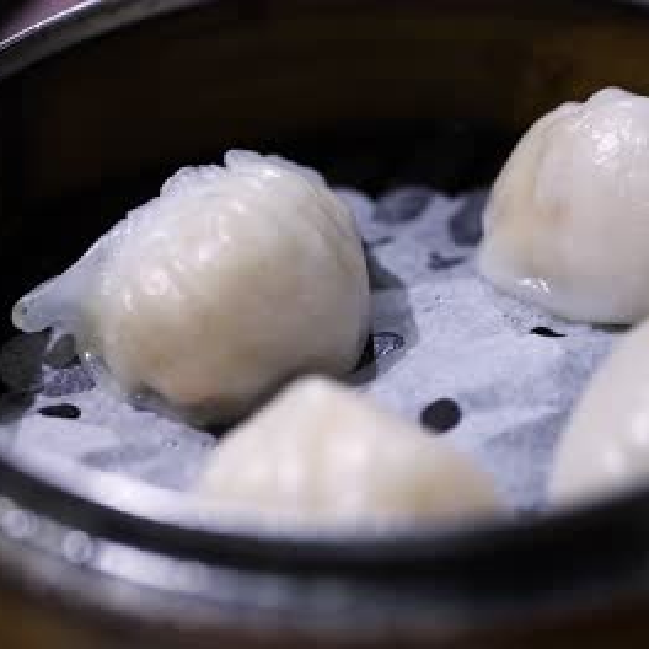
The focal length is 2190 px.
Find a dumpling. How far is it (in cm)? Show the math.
Pixel: (217, 288)
Edge pixels: (23, 330), (362, 249)
Span in pixels = √((362 − 23)² + (330 − 249)²) = 349 px
True span ≈ 5.0 cm
Distance from the camera = focal length × true span ÷ span in pixels = 2190 × 5.0 ÷ 349 = 31.4 cm
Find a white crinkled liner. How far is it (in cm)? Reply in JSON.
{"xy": [406, 365], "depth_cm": 32.3}
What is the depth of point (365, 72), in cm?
37.1
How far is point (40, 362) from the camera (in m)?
0.330
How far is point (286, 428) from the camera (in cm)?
27.3
